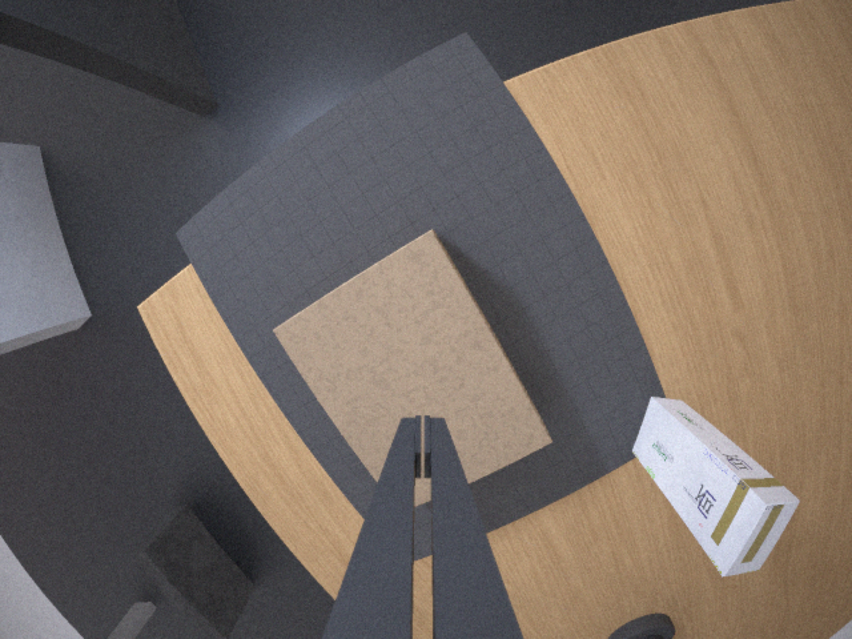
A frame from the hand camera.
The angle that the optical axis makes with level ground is 78 degrees.
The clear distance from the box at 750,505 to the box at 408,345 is 0.085 meters.
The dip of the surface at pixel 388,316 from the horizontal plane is 0 degrees.
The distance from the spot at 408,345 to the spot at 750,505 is 0.224 meters.
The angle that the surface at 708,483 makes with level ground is 90 degrees.
